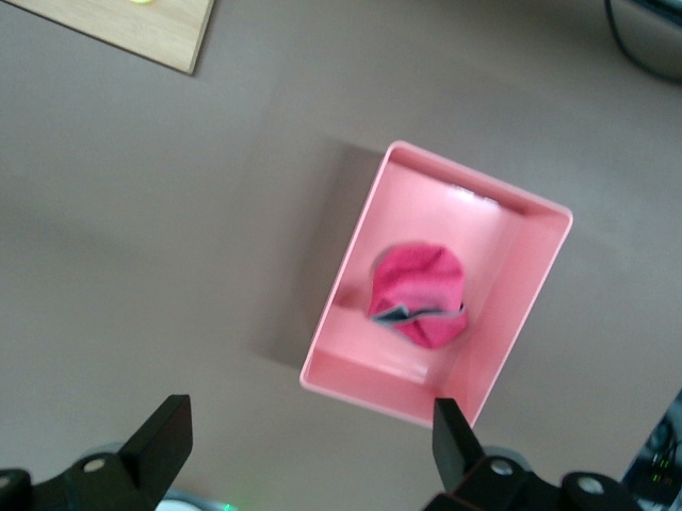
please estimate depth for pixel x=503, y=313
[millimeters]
562 mm

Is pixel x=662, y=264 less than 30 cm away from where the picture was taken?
no

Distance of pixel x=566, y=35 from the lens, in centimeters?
53.7 cm

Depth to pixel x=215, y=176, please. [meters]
0.556 m

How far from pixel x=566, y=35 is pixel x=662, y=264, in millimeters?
362 mm

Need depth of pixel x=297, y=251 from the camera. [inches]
23.0 in

